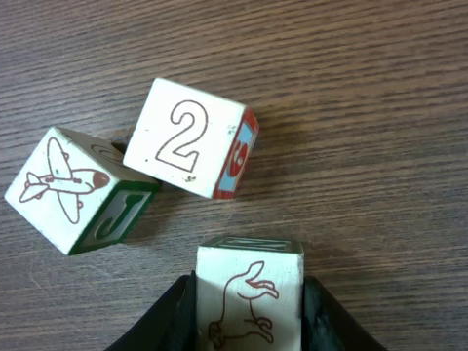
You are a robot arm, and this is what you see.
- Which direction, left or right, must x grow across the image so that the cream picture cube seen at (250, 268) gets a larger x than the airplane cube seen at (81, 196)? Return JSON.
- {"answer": "right"}
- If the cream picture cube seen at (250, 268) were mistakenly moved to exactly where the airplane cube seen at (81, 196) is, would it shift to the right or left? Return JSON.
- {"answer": "left"}
